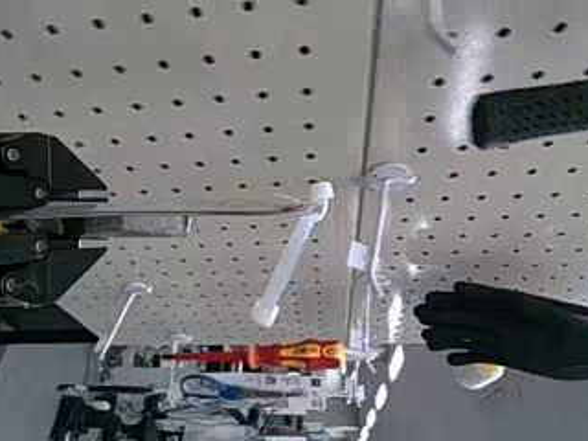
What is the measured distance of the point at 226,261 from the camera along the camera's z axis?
0.432 m

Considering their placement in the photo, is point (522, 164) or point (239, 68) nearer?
point (239, 68)

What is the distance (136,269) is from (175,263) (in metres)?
0.050

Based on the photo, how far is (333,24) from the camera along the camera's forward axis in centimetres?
22.6

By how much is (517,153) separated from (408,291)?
0.741 ft

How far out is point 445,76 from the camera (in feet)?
0.828

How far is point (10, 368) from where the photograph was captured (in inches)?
79.94

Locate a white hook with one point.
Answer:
[287,267]

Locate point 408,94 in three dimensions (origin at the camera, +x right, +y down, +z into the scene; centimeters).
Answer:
(7.4, -8.2, 26.3)

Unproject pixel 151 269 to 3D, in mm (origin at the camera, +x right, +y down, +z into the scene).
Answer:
(-164, 56, 446)

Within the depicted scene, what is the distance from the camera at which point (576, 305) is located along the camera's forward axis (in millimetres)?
394

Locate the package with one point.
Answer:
(144,223)

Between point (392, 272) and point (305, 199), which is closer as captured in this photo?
point (305, 199)

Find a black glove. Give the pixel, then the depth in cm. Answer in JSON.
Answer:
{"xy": [520, 331], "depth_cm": 38.9}

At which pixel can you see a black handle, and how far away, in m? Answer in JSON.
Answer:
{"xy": [566, 109], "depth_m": 0.174}

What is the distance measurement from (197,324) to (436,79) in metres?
0.465

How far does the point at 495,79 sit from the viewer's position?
0.833 ft

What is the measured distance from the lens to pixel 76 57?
0.236 meters

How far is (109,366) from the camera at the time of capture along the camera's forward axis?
2.510m

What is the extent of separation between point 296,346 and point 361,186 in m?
0.186
